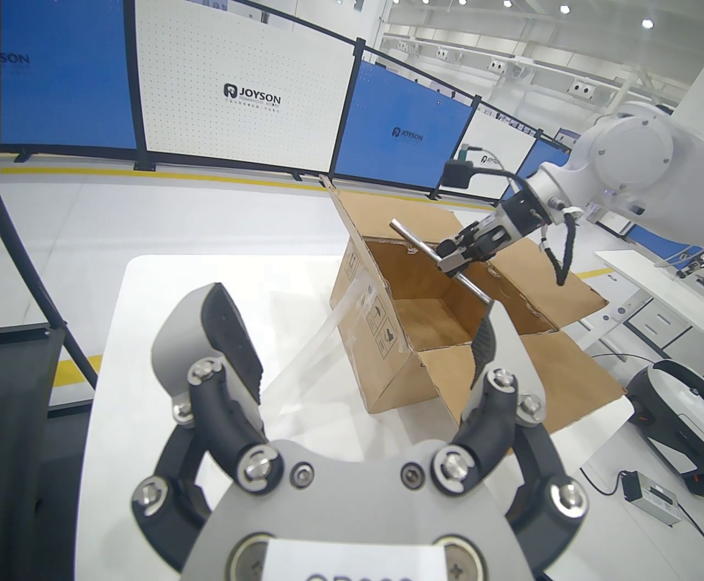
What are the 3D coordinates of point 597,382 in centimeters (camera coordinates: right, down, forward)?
(31.2, 12.1, 32.7)

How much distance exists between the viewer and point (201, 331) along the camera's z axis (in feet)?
0.274

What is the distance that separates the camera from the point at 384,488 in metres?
0.061

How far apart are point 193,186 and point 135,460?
2.147 metres

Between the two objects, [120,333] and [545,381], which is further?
[120,333]

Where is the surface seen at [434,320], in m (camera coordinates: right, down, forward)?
(0.168, 0.066, 0.584)

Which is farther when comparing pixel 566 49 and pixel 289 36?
pixel 566 49

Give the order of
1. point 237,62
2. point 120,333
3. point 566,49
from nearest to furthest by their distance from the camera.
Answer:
point 120,333, point 237,62, point 566,49

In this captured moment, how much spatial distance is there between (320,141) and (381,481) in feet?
8.755

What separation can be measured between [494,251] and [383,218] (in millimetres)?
213

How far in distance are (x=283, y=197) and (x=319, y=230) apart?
1.619 ft

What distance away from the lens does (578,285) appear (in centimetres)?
47.8

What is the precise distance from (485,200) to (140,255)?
4.003 metres

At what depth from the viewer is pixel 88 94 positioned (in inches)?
59.21

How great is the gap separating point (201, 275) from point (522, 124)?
13.040ft

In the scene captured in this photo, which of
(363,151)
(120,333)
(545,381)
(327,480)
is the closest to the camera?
(327,480)

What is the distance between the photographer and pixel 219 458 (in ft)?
0.226

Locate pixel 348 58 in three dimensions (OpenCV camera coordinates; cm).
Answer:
(-8.3, -180.4, 195.8)

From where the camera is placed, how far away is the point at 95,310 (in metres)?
1.023

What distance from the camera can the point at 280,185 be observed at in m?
2.315

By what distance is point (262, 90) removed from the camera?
188.7 centimetres

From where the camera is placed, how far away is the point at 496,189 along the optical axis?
3.699 metres

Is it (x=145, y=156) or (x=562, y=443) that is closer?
(x=562, y=443)
